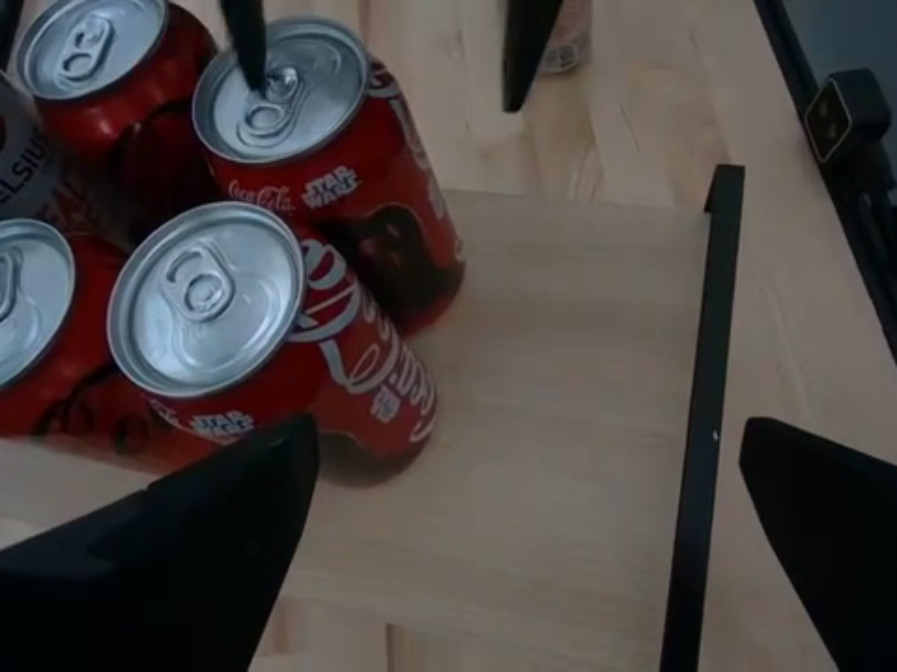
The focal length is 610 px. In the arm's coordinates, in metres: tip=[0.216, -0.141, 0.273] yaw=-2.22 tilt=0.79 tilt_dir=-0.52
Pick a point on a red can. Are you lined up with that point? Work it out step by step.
Red can: pixel (0, 344)
Spot straight below the gripper: (554, 540)
Error right in the image ~ -0.140 m
Error up in the image ~ 0.037 m
Image right, in the arm's axes = (cos(yaw), sin(yaw)) = (cos(-2.22), sin(-2.22)) = (-0.605, -0.797)
Image up, in the arm's axes = (-sin(yaw), cos(yaw)) = (0.797, -0.605)
Move = error right * image right + error up * image up = -0.140 * (-0.605, -0.797) + 0.037 * (0.797, -0.605) = (0.114, 0.089) m
Target = tip + move = (0.216, -0.141) + (0.114, 0.089) = (0.330, -0.052) m
Distance to move = sqrt(0.114**2 + 0.089**2) = 0.145 m
Lined up (within 0.02 m)? 0.145 >= 0.02, so no
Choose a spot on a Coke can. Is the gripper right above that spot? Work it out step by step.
Coke can: pixel (255, 335)
Spot straight below the gripper: (554, 540)
Error right in the image ~ -0.067 m
Error up in the image ~ 0.034 m
Image right, in the arm's axes = (cos(yaw), sin(yaw)) = (cos(-2.22), sin(-2.22)) = (-0.605, -0.797)
Image up, in the arm's axes = (-sin(yaw), cos(yaw)) = (0.797, -0.605)
Move = error right * image right + error up * image up = -0.067 * (-0.605, -0.797) + 0.034 * (0.797, -0.605) = (0.068, 0.033) m
Target = tip + move = (0.216, -0.141) + (0.068, 0.033) = (0.284, -0.108) m
Distance to move = sqrt(0.068**2 + 0.033**2) = 0.076 m
Lined up (within 0.02 m)? 0.076 >= 0.02, so no
